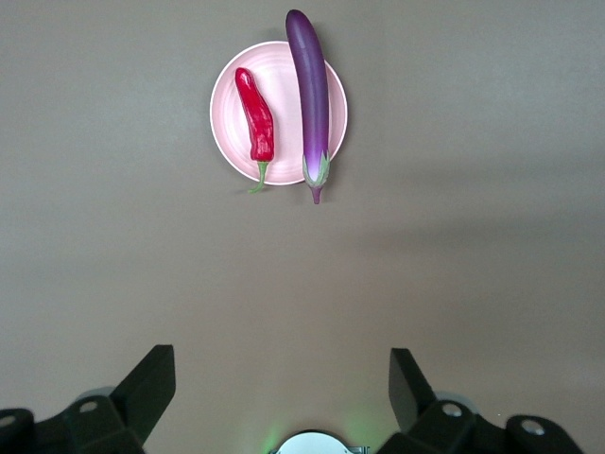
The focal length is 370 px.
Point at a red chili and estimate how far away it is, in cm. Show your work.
Location: (255, 117)
Edges: (250, 71), (264, 177)
Size in pixels = √((264 − 250)² + (177 − 71)²) = 107 px
Real size ≈ 14.8 cm
Distance from the camera = focal length × real size / size in pixels = 370 × 14.8 / 107 = 51.2 cm
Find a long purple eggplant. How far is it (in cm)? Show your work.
Location: (310, 85)
Edges: (301, 107), (328, 104)
Size in pixels = √((328 − 301)² + (107 − 104)²) = 27 px
Real size ≈ 3.6 cm
Distance from the camera = focal length × real size / size in pixels = 370 × 3.6 / 27 = 49.3 cm
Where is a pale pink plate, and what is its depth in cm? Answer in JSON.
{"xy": [227, 128], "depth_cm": 54.0}
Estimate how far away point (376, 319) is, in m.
0.62
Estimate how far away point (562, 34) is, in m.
0.51
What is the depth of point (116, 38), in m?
0.53
